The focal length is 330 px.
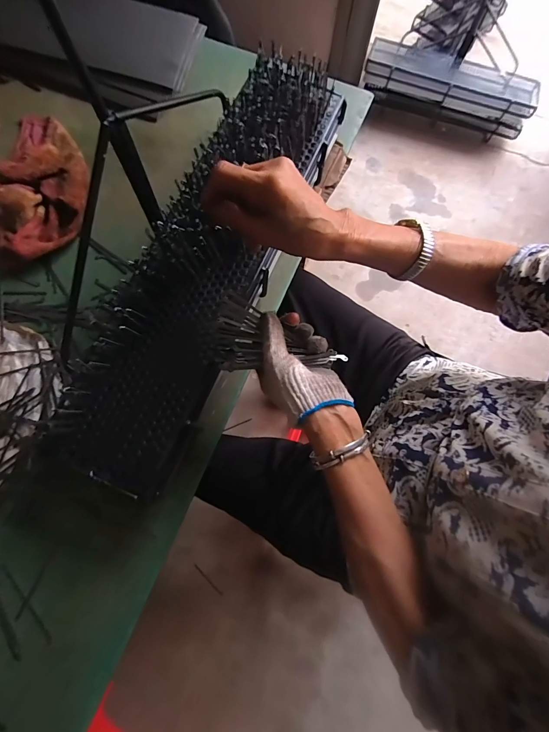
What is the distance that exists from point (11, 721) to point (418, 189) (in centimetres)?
163.3

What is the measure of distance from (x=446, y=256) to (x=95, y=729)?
1.141m

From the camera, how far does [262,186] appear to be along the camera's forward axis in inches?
10.86

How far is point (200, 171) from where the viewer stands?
0.400m

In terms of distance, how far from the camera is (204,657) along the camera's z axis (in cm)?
88.4

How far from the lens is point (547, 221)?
50.81 inches

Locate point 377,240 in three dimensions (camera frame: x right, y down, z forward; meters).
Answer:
(0.100, -0.122, 0.326)

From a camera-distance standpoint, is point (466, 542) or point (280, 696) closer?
point (466, 542)

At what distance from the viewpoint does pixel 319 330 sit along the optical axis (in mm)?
557

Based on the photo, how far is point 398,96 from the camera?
1.277m

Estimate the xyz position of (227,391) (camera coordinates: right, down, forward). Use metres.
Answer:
(-0.067, 0.036, 0.473)

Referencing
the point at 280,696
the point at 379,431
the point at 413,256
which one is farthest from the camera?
the point at 280,696

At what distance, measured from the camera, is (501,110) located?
1.240 meters

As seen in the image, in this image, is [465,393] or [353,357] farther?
[353,357]

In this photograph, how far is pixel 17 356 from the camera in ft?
1.540

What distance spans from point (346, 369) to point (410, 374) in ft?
0.319

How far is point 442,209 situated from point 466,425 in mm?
1246

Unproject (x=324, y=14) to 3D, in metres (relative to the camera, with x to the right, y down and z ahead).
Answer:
(0.199, -1.395, 1.326)

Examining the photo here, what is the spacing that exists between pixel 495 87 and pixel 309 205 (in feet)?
4.900

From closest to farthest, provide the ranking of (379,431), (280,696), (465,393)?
(465,393)
(379,431)
(280,696)

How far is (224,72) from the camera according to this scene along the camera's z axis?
0.626 m

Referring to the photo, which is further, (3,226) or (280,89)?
(3,226)

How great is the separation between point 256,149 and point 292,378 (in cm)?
29.4
